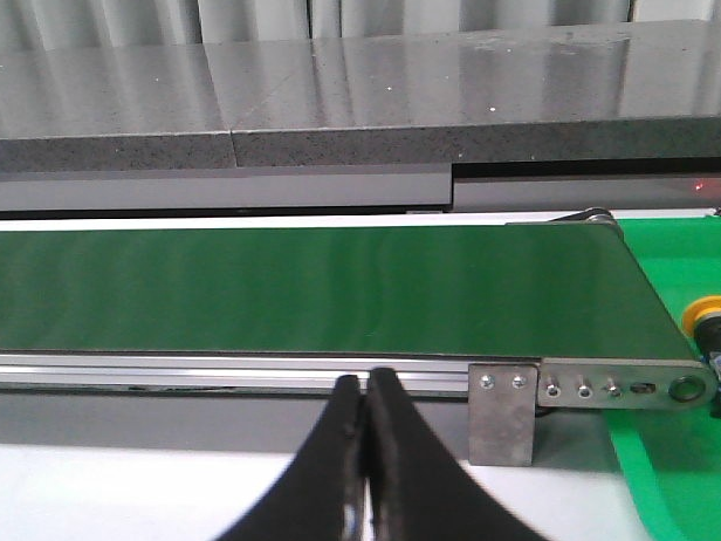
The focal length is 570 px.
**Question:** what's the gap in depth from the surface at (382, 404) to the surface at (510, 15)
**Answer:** I'd say 97.4 centimeters.

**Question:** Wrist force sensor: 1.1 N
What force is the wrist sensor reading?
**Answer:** 1.1 N

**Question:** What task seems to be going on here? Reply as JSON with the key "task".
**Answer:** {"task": "working at a conveyor, possibly moving items between it and a nearby container"}

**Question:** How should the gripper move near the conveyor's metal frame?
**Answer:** Slowly, without hitting it

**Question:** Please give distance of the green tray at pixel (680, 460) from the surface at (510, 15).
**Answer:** Best guess: 96.2 centimeters.

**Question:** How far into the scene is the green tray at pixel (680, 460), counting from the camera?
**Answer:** Roughly 30.6 centimeters.

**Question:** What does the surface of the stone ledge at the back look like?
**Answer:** It is grey and finely speckled, with a slight shine.

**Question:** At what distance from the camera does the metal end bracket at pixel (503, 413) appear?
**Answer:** Roughly 29.7 centimeters from the viewpoint.

